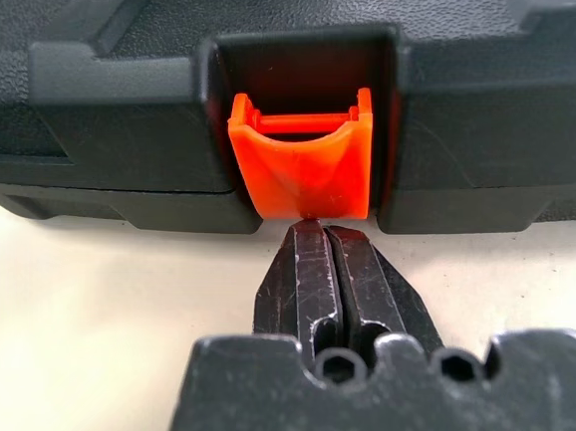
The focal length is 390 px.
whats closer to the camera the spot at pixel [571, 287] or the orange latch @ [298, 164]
orange latch @ [298, 164]

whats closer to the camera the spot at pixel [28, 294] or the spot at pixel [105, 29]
spot at pixel [105, 29]

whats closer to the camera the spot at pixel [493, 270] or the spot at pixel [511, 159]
spot at pixel [511, 159]

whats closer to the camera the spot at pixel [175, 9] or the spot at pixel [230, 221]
spot at pixel [175, 9]

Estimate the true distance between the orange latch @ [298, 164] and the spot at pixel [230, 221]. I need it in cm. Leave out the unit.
3.5

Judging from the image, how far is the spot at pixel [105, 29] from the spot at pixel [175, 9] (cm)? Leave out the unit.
1.4

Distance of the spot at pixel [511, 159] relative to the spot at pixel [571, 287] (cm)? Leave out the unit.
5.1

